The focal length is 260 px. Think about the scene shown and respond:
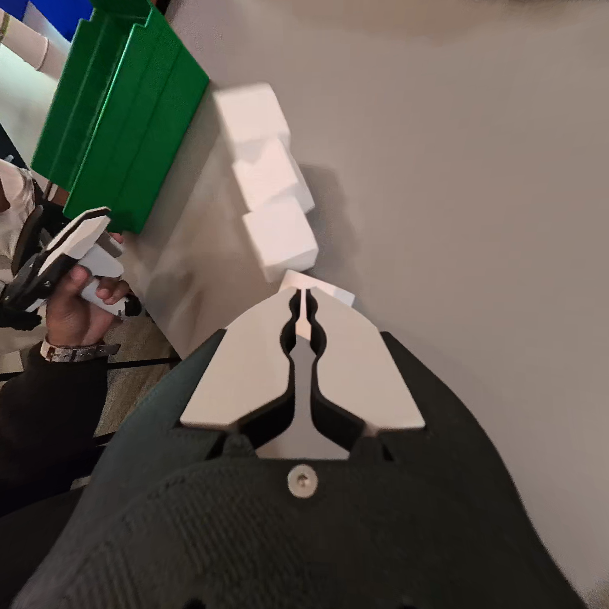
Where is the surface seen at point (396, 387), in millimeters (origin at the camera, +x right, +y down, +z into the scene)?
(27, 24, 75)

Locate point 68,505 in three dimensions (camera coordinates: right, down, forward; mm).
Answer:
(-273, 232, 296)

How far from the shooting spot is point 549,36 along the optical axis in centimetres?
18.7

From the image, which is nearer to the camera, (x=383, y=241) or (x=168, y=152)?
(x=383, y=241)

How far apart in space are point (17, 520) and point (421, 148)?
55.5cm

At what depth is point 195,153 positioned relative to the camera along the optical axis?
0.38 meters

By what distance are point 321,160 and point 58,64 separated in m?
0.85

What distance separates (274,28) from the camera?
0.33 meters

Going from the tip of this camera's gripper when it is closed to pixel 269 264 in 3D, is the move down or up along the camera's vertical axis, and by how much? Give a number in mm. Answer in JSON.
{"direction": "up", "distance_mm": 27}

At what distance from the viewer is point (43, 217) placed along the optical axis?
28.94 inches

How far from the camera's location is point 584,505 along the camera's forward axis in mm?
153

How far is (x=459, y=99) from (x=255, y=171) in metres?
0.18

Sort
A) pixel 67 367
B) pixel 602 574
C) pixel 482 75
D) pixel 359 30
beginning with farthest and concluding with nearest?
pixel 67 367, pixel 359 30, pixel 482 75, pixel 602 574

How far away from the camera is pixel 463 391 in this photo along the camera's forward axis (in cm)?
18.9

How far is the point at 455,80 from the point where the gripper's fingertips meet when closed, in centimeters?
23.3

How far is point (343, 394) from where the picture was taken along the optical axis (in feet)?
0.24

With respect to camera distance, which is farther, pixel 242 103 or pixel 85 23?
pixel 85 23

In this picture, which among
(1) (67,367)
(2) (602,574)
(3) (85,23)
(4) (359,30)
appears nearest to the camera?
(2) (602,574)

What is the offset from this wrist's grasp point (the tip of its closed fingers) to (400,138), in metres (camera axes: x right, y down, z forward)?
(0.088, -0.144, 0.088)

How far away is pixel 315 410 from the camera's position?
0.07m

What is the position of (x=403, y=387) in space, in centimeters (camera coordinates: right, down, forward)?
(2.9, 2.4, 7.6)

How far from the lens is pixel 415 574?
4.0 centimetres

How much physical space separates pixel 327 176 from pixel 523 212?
171 millimetres

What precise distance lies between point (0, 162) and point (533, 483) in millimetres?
1392

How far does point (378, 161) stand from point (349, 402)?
24.2 cm

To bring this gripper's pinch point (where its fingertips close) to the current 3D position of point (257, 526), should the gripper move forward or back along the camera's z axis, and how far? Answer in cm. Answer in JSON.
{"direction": "back", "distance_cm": 10.1}

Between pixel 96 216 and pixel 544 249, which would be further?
pixel 96 216
